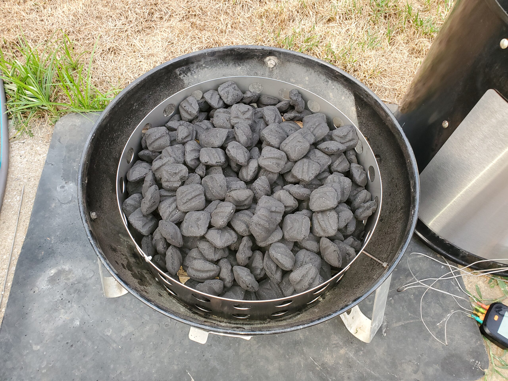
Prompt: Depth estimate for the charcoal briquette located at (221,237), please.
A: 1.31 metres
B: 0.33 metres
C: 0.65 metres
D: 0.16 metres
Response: C: 0.65 metres

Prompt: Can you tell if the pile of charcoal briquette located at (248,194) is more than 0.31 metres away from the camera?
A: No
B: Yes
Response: B: Yes

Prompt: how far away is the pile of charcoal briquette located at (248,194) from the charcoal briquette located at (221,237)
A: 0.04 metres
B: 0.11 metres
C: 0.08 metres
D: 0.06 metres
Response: C: 0.08 metres

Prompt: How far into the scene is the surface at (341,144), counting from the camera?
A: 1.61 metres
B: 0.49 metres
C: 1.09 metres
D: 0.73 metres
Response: D: 0.73 metres

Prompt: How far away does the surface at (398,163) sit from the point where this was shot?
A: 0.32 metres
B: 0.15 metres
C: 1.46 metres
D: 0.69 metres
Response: D: 0.69 metres

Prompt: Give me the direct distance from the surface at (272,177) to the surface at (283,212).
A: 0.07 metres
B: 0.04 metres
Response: A: 0.07 metres

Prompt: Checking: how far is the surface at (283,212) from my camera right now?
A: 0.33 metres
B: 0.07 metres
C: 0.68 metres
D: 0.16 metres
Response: C: 0.68 metres

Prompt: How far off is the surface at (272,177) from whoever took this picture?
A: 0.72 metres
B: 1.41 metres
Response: A: 0.72 metres

